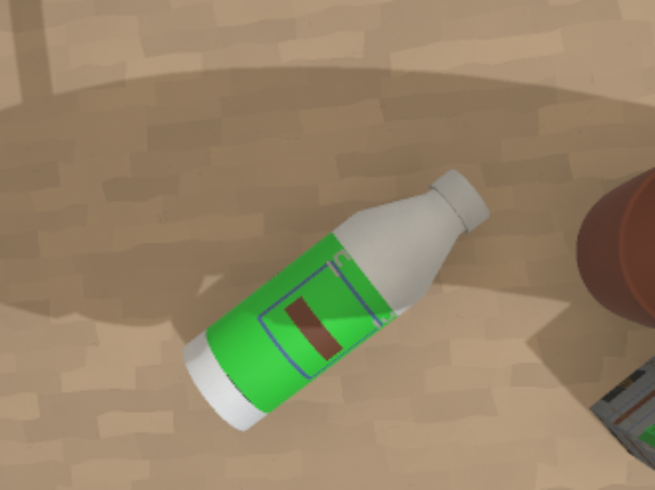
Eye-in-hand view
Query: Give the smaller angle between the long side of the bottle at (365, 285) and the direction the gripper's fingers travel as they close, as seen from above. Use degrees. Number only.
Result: 40
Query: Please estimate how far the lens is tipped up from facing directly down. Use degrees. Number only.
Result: 5
